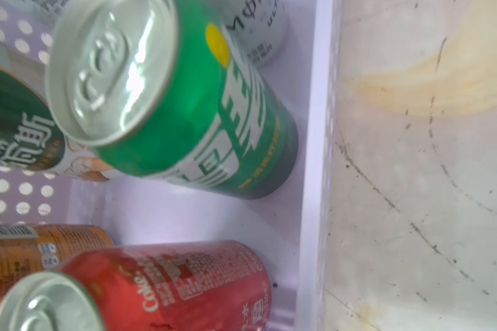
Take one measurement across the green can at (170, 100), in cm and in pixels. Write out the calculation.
True size ≈ 5.5 cm
Edges: (123, 171), (221, 24)
Size in pixels = sqrt((221 - 123)^2 + (171 - 24)^2) = 177 px
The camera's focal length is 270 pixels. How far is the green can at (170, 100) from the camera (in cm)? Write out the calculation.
Depth = focal length * true size / size in pixels = 270 * 5.5 / 177 = 8.4 cm
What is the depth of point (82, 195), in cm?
24.9
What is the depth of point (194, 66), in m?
0.081
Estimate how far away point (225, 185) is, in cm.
12.6
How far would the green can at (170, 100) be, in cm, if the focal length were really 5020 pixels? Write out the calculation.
Depth = focal length * true size / size in pixels = 5020 * 5.5 / 177 = 156.0 cm
